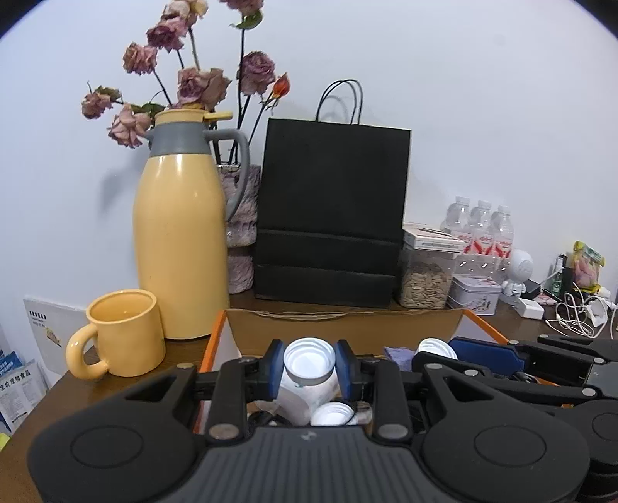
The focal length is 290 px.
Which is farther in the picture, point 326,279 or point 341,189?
point 326,279

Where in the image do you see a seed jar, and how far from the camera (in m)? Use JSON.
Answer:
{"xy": [425, 279], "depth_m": 0.502}

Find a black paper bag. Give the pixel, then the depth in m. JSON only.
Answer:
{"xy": [331, 216], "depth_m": 0.482}

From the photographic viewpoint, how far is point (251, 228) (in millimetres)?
504

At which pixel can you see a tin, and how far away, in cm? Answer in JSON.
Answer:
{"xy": [475, 296], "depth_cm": 49.6}

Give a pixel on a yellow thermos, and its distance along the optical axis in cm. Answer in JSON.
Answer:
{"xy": [179, 240], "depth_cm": 33.1}

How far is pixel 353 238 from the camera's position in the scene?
49.0 cm

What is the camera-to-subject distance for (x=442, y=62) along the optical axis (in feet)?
1.509

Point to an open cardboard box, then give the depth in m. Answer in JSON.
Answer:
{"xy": [343, 323], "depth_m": 0.342}

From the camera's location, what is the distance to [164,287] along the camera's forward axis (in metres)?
0.340

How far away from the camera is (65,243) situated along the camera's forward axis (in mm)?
609

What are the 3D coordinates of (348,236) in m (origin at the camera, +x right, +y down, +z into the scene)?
(0.066, -0.073, 0.490)

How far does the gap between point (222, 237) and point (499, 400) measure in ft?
1.231

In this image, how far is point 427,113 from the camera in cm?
50.8

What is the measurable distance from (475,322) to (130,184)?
745mm

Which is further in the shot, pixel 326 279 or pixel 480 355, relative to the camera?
pixel 326 279

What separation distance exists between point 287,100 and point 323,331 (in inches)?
18.26

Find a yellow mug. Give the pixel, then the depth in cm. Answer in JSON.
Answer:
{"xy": [123, 339], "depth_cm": 26.3}

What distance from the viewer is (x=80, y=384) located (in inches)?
9.58

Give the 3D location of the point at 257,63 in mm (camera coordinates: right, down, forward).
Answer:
(-78, -316, 329)

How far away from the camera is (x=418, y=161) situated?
0.546 metres

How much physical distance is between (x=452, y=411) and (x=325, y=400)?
0.682ft

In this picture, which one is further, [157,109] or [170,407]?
[157,109]
